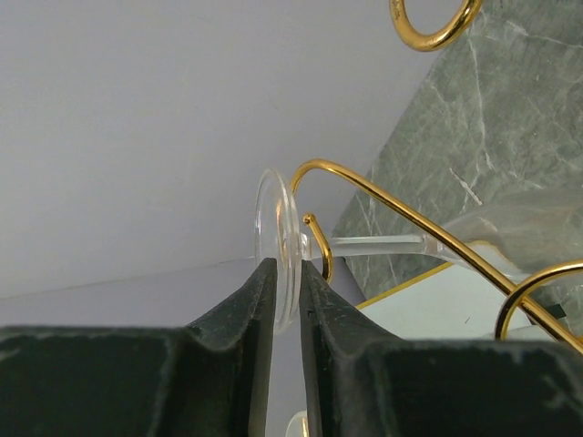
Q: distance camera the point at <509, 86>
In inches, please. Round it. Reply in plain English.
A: The point at <509, 86> is at a depth of 15 inches.
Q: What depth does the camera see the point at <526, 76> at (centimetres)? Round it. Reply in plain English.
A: The camera is separated from the point at <526, 76> by 38 centimetres.
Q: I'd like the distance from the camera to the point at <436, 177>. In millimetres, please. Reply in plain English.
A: Measured from the camera, the point at <436, 177> is 488 millimetres away.
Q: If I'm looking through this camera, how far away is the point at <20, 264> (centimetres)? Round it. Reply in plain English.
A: In this image, the depth of the point at <20, 264> is roughly 47 centimetres.
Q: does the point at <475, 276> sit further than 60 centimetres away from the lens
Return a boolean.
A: false
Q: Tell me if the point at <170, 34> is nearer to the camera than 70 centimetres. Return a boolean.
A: true
